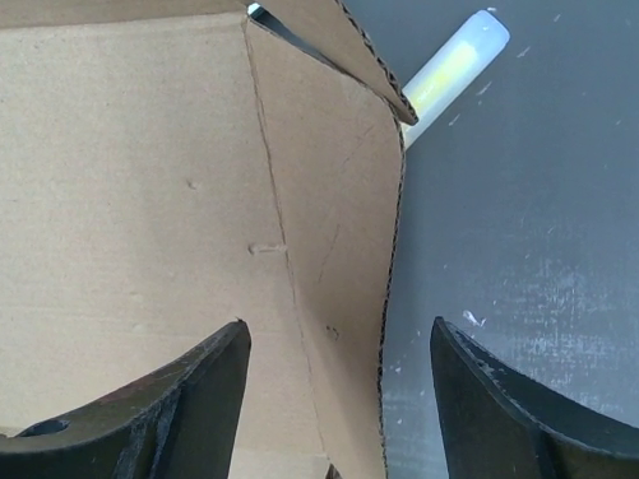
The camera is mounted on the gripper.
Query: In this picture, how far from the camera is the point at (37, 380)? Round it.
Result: Around 23 centimetres
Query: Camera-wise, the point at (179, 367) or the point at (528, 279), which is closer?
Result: The point at (179, 367)
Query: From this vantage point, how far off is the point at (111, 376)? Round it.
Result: Around 22 centimetres
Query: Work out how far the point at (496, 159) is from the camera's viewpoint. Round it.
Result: Around 26 centimetres
